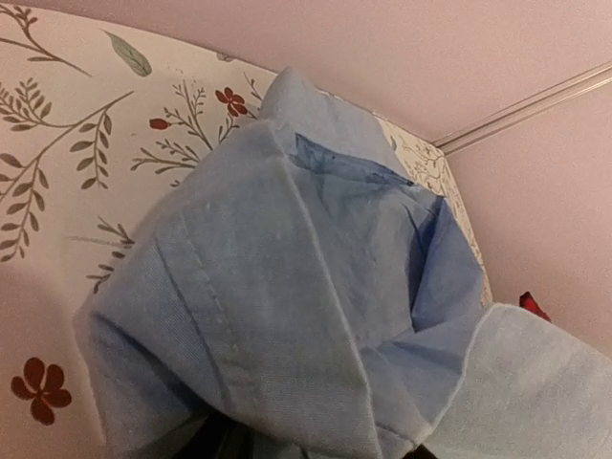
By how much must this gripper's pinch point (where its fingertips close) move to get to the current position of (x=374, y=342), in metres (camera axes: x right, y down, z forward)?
(0.036, 0.007, 0.061)

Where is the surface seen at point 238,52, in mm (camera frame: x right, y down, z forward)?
(-42, -113, 189)

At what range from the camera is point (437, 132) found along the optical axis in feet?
1.69

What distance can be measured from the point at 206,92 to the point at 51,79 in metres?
0.07

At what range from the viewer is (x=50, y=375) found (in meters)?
0.06

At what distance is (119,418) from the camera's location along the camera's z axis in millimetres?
70

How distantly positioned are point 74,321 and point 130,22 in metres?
0.14

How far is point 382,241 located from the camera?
0.19m

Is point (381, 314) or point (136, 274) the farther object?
point (381, 314)

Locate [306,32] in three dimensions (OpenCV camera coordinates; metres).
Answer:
(0.002, -0.129, 0.192)

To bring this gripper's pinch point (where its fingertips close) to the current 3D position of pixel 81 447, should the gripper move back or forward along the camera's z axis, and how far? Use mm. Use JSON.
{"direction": "back", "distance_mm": 34}

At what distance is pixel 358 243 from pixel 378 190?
45 mm

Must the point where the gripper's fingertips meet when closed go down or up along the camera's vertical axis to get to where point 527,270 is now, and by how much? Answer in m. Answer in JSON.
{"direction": "down", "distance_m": 0.033}

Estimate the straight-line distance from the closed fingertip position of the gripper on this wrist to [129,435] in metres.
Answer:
0.06

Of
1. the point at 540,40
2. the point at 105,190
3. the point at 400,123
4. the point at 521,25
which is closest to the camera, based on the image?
the point at 105,190

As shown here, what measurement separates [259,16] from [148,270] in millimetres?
161

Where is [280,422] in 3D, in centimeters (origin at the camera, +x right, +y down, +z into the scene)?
(-0.6, 5.0, 7.3)

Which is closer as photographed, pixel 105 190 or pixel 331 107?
pixel 105 190

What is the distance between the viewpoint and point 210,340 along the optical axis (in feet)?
0.26

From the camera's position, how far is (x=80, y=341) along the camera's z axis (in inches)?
2.83

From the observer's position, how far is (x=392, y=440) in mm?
59

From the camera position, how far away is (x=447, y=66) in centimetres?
28.9

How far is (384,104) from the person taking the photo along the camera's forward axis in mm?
344

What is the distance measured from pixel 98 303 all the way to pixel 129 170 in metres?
0.05

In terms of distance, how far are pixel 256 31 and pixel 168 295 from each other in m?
0.17

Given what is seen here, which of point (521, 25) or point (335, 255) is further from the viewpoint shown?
point (521, 25)

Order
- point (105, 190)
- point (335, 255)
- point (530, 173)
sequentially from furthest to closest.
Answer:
point (530, 173) → point (335, 255) → point (105, 190)
